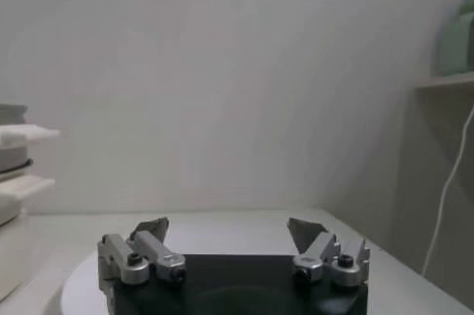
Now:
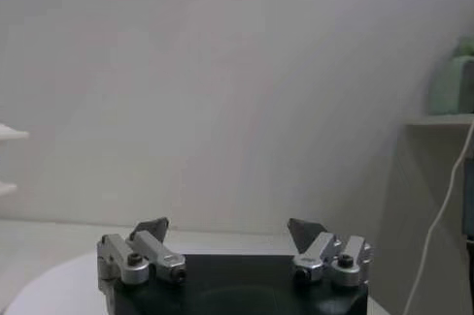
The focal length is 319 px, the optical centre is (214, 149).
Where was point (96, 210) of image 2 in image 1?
[122, 198]
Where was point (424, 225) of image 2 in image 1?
[439, 184]
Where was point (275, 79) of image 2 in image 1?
[281, 55]
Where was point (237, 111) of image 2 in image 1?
[247, 91]
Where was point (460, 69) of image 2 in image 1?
[467, 26]
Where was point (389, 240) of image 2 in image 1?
[404, 202]
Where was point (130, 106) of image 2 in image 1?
[143, 95]
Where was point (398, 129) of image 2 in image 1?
[407, 93]
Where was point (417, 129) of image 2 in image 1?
[426, 91]
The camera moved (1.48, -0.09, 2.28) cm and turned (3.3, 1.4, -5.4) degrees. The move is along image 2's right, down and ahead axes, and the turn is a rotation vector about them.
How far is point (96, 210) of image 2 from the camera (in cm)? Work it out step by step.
Match in image 1: (122, 198)
Lens distortion: small
With the camera's turn undone = (122, 198) rotated by (-3.3, -1.4, 5.4) degrees = (107, 208)
Shift in x = 107 - 96 = 11 px
Pixels from centre = 107 - 214 = -107 px
Depth = (focal length * move right - pixels from centre * move ahead) / shift = (319 * 1.48 - (-107) * 2.28) / 11 = (472.12 - (-243.96)) / 11 = 716.08 / 11 = 65.1 cm
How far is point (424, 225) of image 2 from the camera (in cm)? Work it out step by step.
Match in image 1: (439, 184)
Lens distortion: small
With the camera's turn undone = (439, 184) rotated by (-3.3, -1.4, 5.4) degrees = (425, 223)
Shift in y = 223 - 225 = -2 px, too small to triangulate
Estimated depth ≈ 74.1 cm
